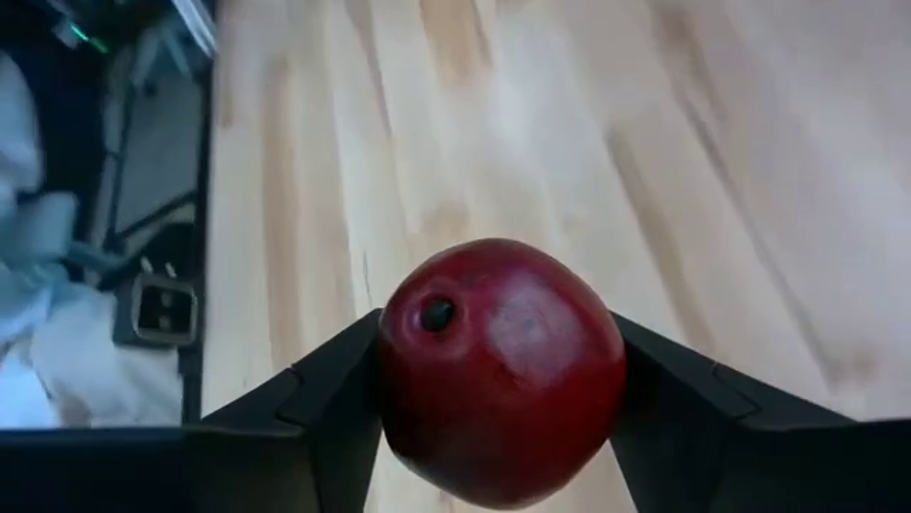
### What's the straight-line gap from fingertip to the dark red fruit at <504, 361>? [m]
Looks like 0.036 meters.

